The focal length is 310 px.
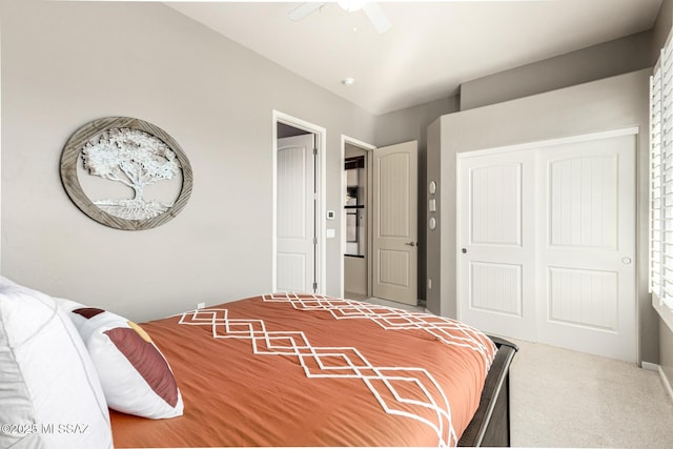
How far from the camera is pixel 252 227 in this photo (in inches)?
118

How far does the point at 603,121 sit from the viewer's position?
2705 millimetres

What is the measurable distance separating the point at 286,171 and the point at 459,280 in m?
2.50

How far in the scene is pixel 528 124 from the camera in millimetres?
3076

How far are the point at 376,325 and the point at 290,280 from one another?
8.36ft

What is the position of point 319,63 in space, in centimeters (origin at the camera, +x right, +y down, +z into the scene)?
(-18, -169, 324)

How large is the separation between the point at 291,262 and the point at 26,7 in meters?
3.03

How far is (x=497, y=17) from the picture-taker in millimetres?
2520

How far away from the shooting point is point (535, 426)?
1794 millimetres

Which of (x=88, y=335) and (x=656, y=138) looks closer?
(x=88, y=335)

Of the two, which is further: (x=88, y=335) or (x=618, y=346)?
(x=618, y=346)

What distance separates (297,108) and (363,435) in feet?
10.8

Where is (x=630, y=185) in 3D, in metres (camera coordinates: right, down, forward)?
(2.49, -0.33, 2.62)

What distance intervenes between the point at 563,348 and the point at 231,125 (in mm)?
3745

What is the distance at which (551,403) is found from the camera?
202 cm

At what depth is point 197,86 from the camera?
2.55m

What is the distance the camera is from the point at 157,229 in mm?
2316

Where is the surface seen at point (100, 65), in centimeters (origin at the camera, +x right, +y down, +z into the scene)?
(-157, -105, 204)

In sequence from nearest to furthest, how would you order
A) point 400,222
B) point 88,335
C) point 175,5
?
point 88,335, point 175,5, point 400,222

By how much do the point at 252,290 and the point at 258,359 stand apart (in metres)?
1.92

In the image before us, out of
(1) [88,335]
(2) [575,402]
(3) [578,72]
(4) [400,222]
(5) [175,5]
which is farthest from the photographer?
(4) [400,222]

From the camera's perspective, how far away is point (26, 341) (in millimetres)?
552

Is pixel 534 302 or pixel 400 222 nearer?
pixel 534 302
